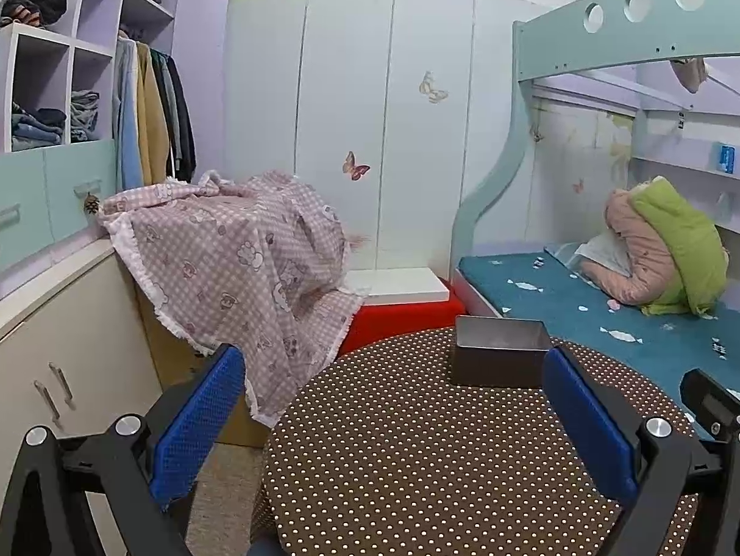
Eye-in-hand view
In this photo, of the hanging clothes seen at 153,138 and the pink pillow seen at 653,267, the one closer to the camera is the hanging clothes.
